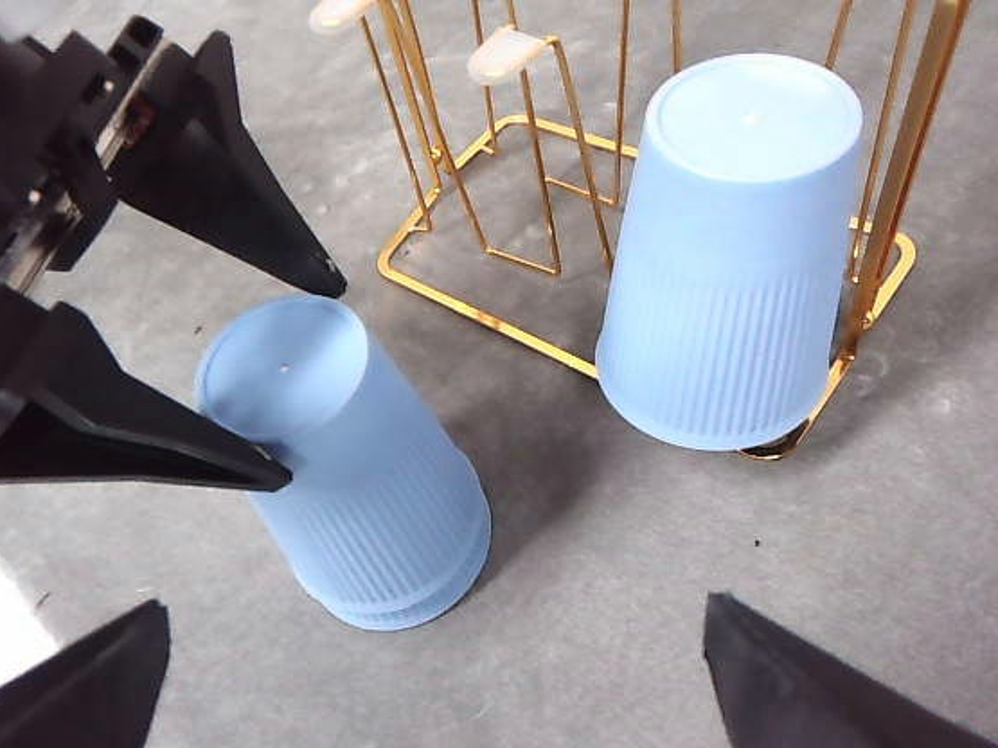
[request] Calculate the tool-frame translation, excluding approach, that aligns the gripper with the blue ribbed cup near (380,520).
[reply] left 19 millimetres and down 52 millimetres
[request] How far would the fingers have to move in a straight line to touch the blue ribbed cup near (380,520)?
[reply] ~144 millimetres
